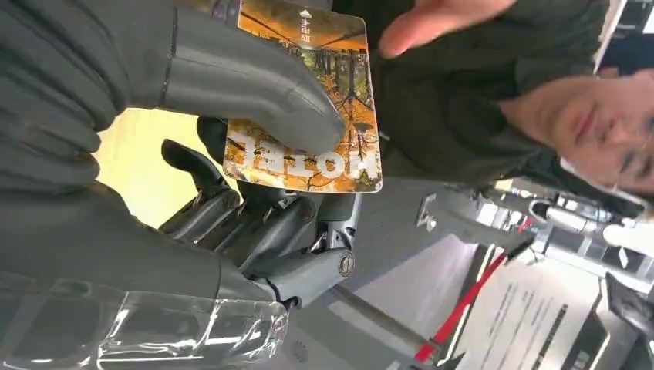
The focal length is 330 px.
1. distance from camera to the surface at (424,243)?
399.0 centimetres
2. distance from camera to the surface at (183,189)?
43.5 centimetres
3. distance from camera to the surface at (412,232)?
353.9 centimetres
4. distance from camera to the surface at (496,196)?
182.9 centimetres
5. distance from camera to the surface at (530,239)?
298.2 centimetres
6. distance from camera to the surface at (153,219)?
41.4 centimetres
